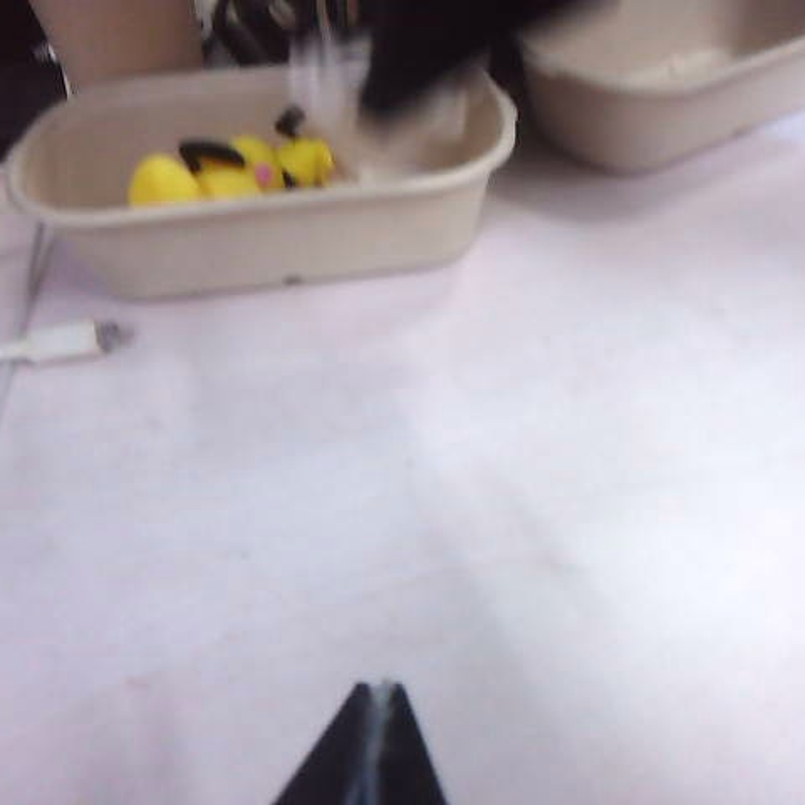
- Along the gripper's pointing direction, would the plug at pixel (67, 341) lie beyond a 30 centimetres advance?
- no
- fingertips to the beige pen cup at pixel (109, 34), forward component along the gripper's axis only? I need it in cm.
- 28.5 centimetres
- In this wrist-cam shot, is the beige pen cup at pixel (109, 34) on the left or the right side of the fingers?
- left
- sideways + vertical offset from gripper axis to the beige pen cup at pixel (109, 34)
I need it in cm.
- left 13.7 centimetres, up 6.0 centimetres
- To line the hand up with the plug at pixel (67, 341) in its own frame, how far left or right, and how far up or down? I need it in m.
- left 0.131 metres, down 0.033 metres
